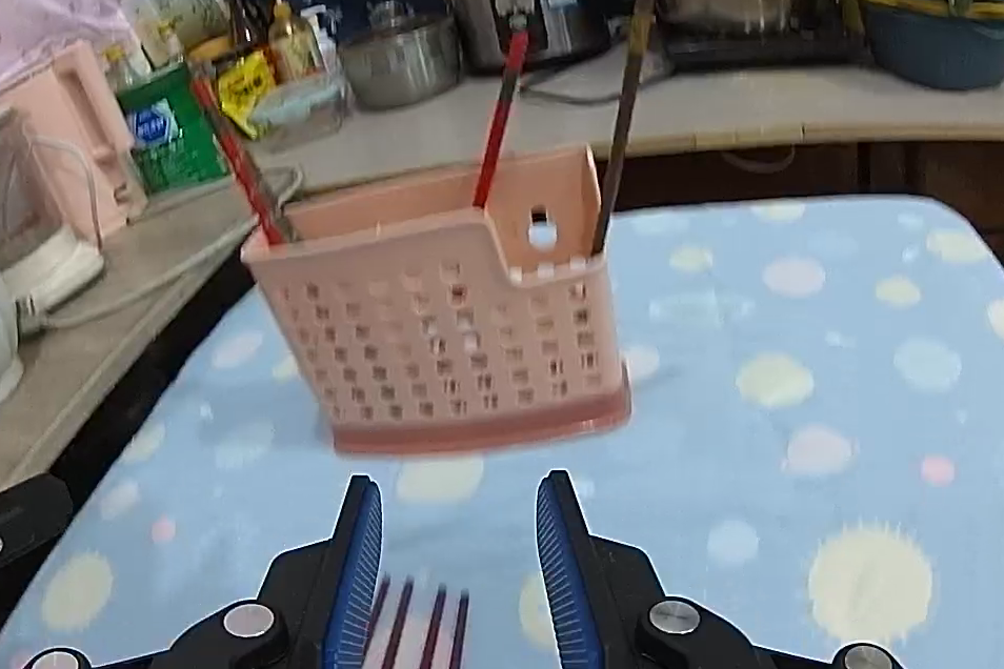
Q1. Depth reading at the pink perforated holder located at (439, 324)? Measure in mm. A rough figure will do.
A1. 331 mm

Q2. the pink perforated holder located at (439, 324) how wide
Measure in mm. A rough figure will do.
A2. 178 mm

